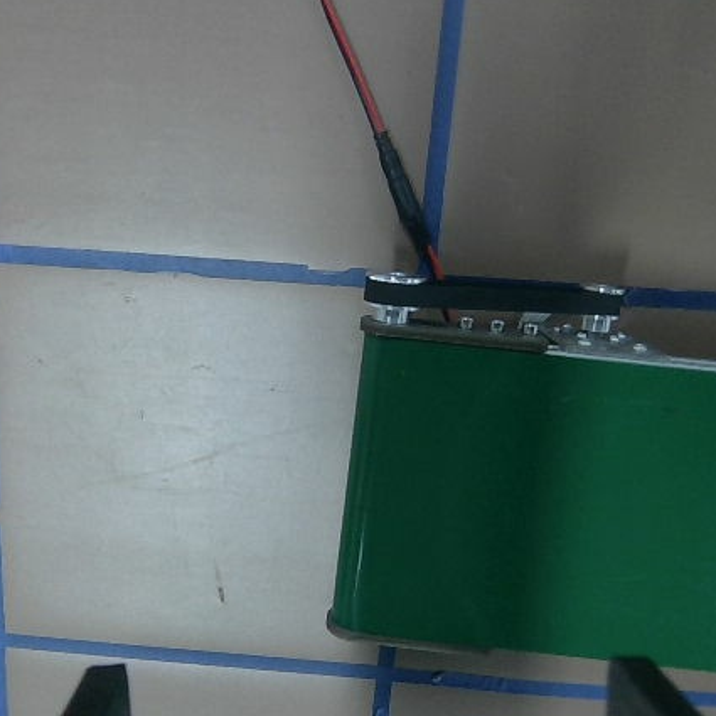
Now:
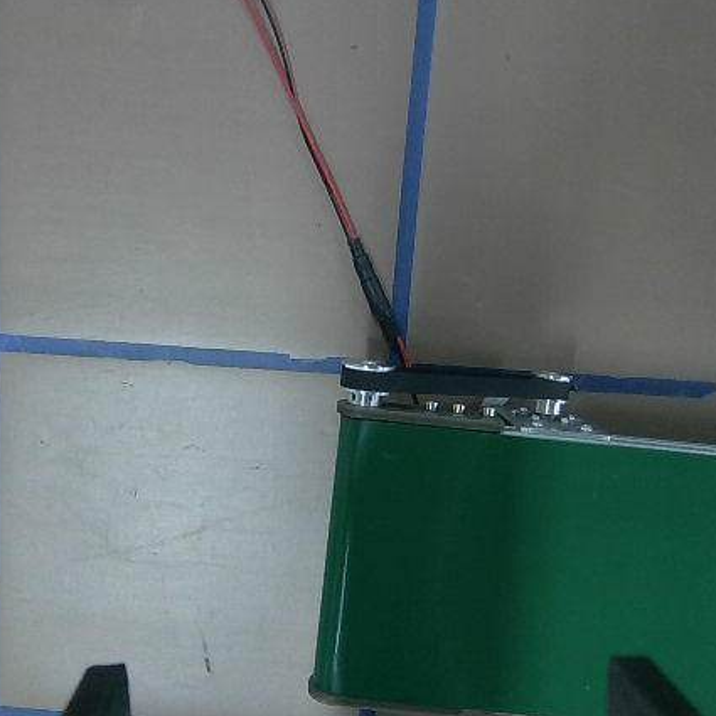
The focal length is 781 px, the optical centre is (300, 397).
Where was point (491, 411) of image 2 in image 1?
[533, 329]
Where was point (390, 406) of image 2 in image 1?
[419, 323]
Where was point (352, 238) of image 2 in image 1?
[379, 131]
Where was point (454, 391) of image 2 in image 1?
[490, 306]
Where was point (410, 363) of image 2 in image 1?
[441, 274]
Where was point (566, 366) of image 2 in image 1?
[617, 278]
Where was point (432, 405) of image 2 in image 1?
[466, 321]
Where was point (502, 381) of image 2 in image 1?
[545, 295]
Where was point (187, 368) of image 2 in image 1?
[195, 280]
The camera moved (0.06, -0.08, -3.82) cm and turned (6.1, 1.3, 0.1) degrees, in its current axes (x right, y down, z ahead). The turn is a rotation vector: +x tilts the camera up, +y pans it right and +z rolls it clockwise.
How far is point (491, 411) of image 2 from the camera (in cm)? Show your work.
Match in image 1: (533, 329)
Lens distortion: small
Without the rotation = (533, 329) rotated by (-6.1, -1.3, -0.1) degrees = (513, 412)
Parallax in x = 513 - 491 = 22 px
Pixels from centre = 513 - 300 = 213 px
Depth = (focal length * move right - pixels from centre * move ahead) / parallax = (781 * 0.06 - 213 * (-3.82)) / 22 = (46.86 - (-813.66)) / 22 = 860.52 / 22 = 39.1 cm
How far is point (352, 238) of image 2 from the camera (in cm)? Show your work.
Match in image 1: (379, 131)
Lens distortion: small
Without the rotation = (379, 131) rotated by (-6.1, -1.3, -0.1) degrees = (359, 221)
Parallax in y = 221 - 238 = -17 px
Pixels from centre = 221 - 397 = -176 px
Depth = (focal length * move down - pixels from centre * move ahead) / parallax = (781 * (-0.08) - (-176) * (-3.82)) / (-17) = (-62.48 - 672.32) / (-17) = -734.8 / (-17) = 43.2 cm
